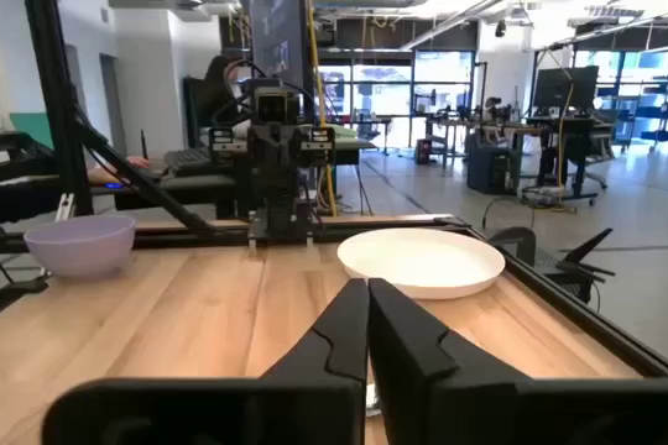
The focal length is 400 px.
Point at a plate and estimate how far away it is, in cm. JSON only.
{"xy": [439, 265], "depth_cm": 64.5}
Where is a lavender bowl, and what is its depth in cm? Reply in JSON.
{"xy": [79, 246], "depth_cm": 56.8}
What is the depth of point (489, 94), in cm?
585.0
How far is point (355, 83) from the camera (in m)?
5.83
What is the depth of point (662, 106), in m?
5.58
